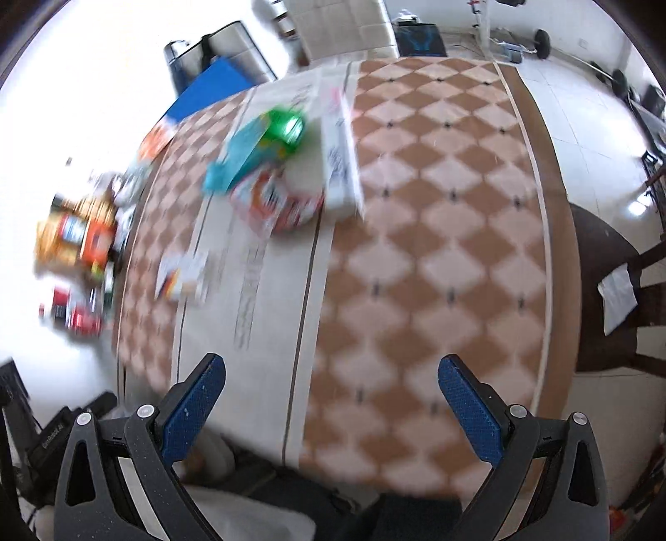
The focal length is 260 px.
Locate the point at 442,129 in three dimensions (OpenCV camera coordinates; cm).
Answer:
(15.3, -21.1, 28.5)

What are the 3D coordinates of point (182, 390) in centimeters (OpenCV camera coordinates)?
(-5.3, 3.8, 7.4)

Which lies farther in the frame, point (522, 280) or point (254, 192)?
point (254, 192)

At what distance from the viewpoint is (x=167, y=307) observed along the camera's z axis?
15.40 inches

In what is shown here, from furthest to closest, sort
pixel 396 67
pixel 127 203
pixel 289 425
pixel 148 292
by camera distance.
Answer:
1. pixel 127 203
2. pixel 148 292
3. pixel 396 67
4. pixel 289 425

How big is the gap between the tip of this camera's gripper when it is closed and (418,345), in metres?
0.153

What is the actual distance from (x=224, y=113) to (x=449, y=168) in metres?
0.508

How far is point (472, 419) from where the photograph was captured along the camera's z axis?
7.2cm

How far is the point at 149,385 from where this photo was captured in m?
0.381

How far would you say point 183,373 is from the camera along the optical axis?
0.352m

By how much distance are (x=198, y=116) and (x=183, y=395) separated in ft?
2.368

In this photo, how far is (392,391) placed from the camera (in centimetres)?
25.0

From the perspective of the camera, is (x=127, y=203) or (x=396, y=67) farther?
(x=127, y=203)

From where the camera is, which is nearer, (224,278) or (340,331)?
(340,331)

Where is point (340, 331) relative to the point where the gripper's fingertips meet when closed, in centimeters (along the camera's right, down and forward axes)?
(0.8, 1.8, 15.2)

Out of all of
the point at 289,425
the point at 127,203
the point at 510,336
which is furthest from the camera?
the point at 127,203

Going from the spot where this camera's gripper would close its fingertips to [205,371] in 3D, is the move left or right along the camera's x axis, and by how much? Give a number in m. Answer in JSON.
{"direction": "left", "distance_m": 0.050}

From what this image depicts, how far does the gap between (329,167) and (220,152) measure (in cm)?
28.7

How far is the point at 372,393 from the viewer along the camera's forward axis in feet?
0.841

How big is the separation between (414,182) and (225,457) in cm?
85.4

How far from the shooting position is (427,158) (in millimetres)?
285

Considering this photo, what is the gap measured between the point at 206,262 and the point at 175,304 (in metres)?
0.102

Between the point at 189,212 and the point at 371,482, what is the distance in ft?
1.705

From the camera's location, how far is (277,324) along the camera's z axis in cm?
30.9

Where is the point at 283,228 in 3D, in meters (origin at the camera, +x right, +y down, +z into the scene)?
(-0.065, -0.071, 0.332)

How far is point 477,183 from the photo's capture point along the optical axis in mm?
258

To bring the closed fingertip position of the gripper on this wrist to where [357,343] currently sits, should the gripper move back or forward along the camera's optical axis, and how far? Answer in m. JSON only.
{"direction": "forward", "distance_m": 0.143}
